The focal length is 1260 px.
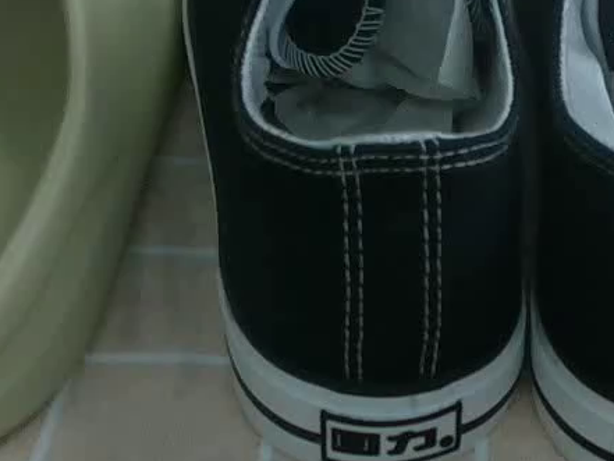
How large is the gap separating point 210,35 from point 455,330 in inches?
3.82

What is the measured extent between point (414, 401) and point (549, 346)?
0.034 metres

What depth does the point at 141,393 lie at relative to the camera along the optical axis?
0.993ft

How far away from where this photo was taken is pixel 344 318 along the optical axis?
0.255 meters

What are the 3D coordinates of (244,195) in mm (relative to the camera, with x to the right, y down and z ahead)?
(-12, -7, 260)

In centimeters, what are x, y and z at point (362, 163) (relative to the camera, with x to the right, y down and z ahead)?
(1.0, -1.3, 23.9)

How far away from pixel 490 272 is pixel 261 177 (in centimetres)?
5.0

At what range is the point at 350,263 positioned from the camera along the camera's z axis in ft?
0.815

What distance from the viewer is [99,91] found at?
332 millimetres

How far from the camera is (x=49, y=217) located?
297mm

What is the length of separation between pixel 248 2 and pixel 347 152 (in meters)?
0.081

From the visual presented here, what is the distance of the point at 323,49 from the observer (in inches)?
12.35

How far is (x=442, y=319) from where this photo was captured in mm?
255

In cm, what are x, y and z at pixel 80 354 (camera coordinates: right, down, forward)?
(-5.3, 3.0, 31.0)

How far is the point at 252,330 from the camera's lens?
0.895ft

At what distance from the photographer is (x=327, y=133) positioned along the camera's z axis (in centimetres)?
31.3
